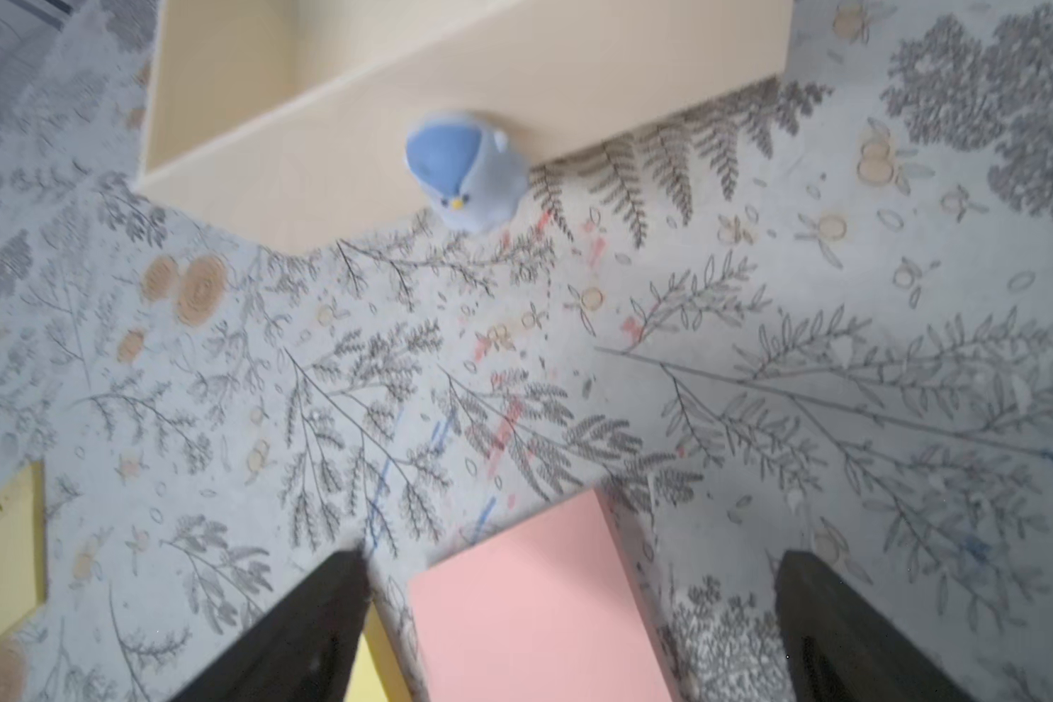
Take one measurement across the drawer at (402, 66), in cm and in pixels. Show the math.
Real size ≈ 18.0 cm
Edge pixels: (153, 66), (782, 66)
Size in the image = 782 − 153 = 629 px
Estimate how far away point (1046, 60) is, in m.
0.16
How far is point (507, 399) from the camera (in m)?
0.19
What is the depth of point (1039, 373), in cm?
13.7
